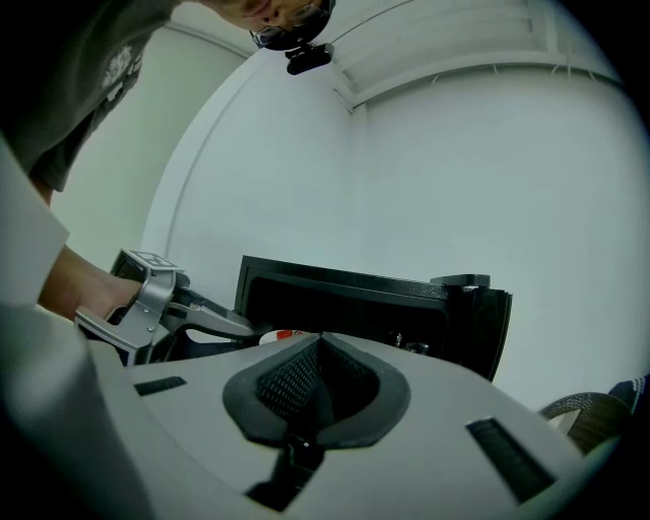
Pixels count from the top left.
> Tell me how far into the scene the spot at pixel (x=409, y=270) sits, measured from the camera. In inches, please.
29.8 inches
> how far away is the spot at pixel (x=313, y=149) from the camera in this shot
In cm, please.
83.8 centimeters
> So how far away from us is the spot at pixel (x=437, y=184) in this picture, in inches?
26.9 inches
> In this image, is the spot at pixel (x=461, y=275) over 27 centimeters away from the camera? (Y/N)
N
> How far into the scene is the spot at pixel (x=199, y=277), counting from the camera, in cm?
48.6 centimeters
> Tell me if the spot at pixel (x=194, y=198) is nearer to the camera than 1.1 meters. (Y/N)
Y
